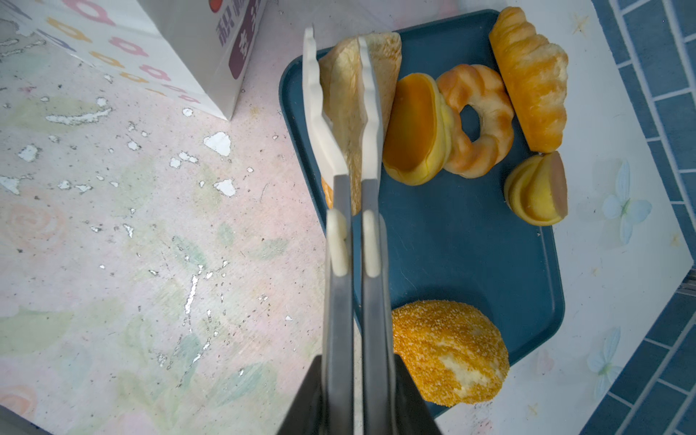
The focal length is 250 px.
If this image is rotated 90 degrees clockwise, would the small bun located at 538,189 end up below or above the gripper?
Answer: below
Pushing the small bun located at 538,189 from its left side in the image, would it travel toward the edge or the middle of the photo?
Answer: the edge
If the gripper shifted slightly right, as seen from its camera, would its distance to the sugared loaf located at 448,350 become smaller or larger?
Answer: smaller
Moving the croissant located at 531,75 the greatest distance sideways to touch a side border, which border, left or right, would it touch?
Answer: left
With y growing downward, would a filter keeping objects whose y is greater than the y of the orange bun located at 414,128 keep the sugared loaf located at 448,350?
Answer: yes
